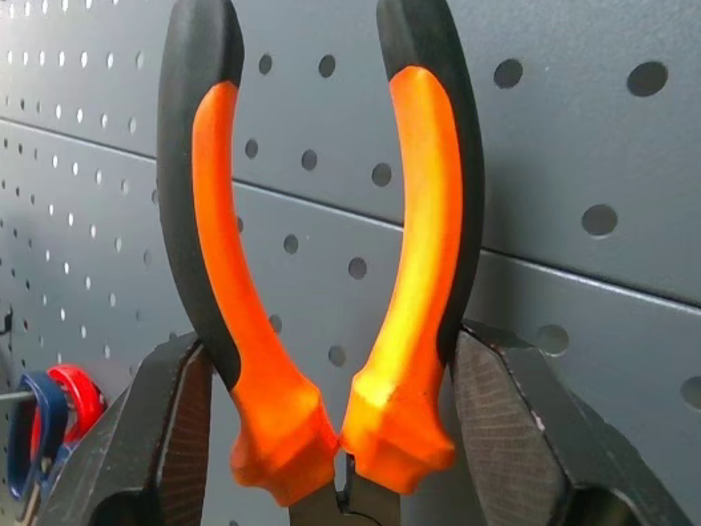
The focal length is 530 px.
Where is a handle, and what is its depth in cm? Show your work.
Pixel: (285, 448)
Opposite edges: (172, 10), (288, 504)
Size in the image = √((288 − 172)² + (504 − 10)²) = 507 px
Physical size ≈ 8.3 cm
Distance = focal length × physical size / size in the image = 530 × 8.3 / 507 = 8.7 cm
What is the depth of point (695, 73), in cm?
8.5
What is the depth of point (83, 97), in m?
0.23
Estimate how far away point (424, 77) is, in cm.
8.5
